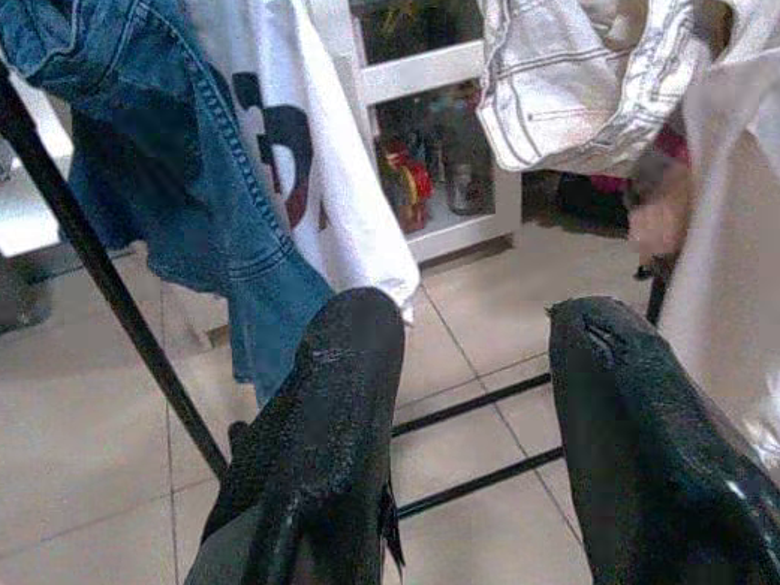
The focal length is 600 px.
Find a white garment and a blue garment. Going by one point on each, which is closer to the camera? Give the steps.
White garment: pixel (259, 38), depth ≈ 41.3 cm
Blue garment: pixel (151, 145), depth ≈ 45.7 cm
Comparison: 41.3 < 45.7
Closer: white garment
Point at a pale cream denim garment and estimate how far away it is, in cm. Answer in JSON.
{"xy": [601, 8], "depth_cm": 62.2}
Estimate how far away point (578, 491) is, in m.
0.081
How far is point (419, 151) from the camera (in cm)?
120.6
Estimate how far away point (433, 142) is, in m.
1.215
